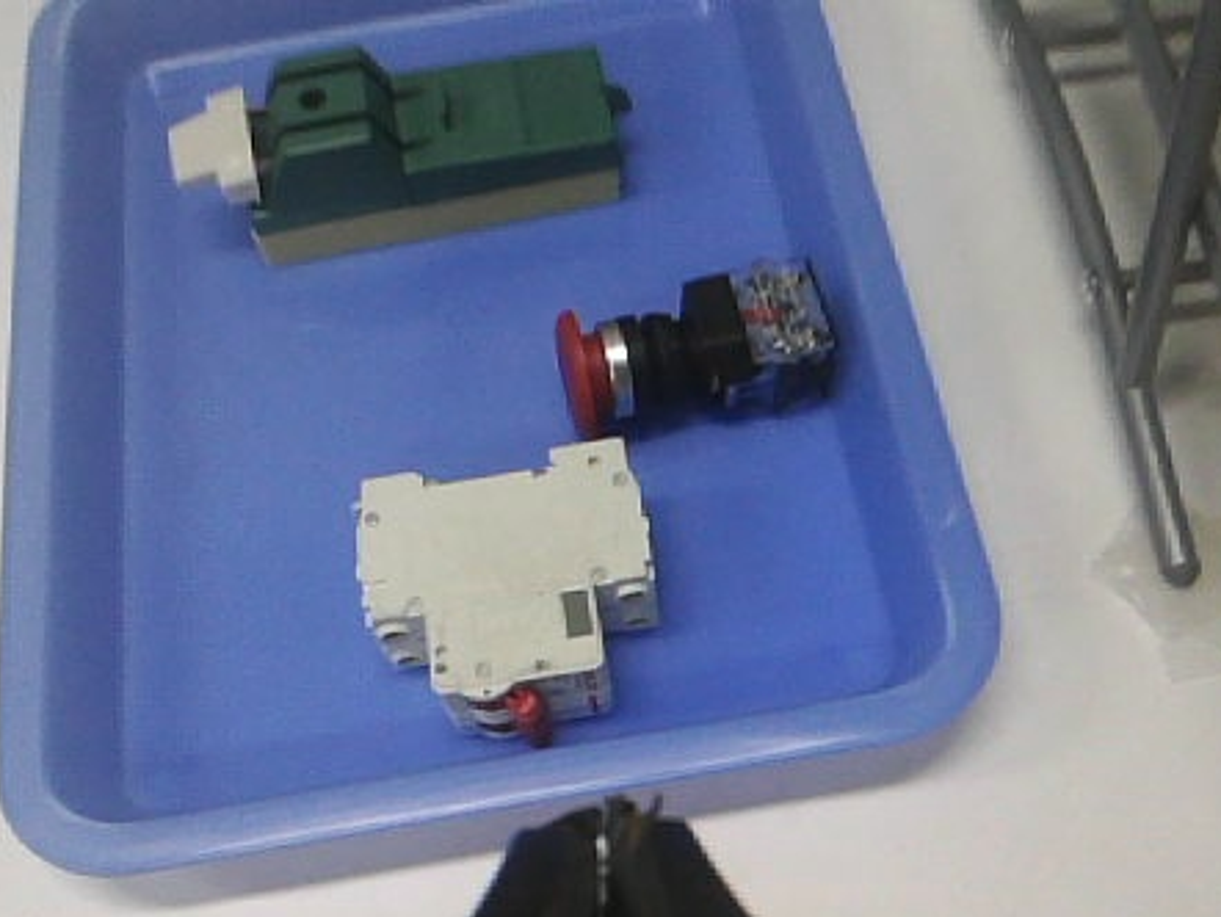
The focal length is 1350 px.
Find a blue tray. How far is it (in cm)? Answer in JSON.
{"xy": [205, 705], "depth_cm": 38.1}
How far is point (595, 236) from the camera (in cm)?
43.8
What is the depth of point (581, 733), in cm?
36.6
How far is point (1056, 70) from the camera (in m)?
0.440
